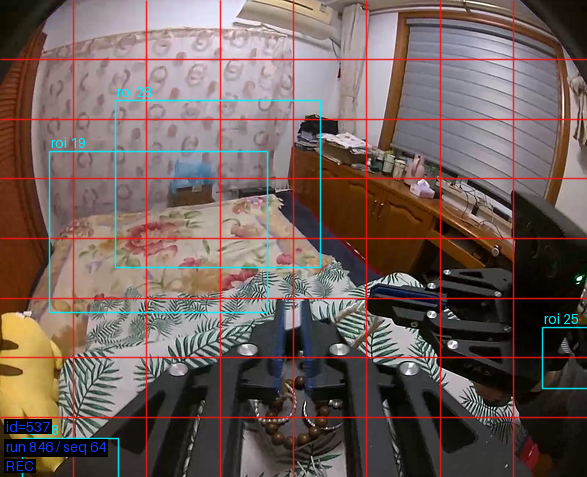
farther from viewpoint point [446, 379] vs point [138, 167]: Point [138, 167]
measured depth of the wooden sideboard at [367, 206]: 4.9 ft
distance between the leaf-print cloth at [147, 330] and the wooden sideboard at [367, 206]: 4.8 ft
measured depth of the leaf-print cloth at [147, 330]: 1.5 ft
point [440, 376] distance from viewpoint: 0.8 ft
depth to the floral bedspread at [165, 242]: 2.9 ft
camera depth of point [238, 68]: 4.6 ft
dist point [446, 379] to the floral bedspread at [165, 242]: 3.5 ft
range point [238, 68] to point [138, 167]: 3.8 ft
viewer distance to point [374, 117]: 5.6 ft
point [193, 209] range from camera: 3.8 ft
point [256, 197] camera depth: 4.6 ft
